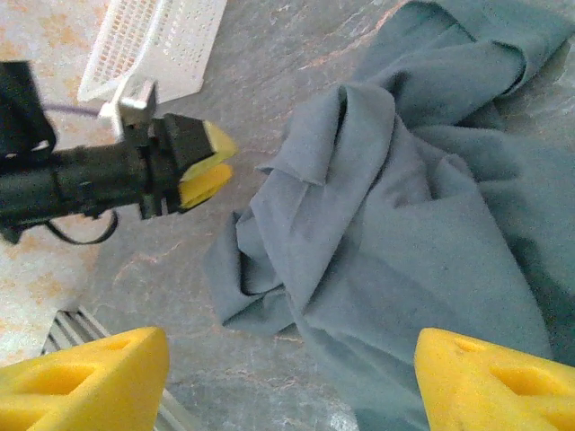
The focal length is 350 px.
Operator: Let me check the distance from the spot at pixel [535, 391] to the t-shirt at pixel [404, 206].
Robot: about 0.11 m
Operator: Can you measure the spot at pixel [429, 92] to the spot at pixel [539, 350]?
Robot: about 0.15 m
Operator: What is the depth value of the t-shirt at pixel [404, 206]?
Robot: about 0.17 m
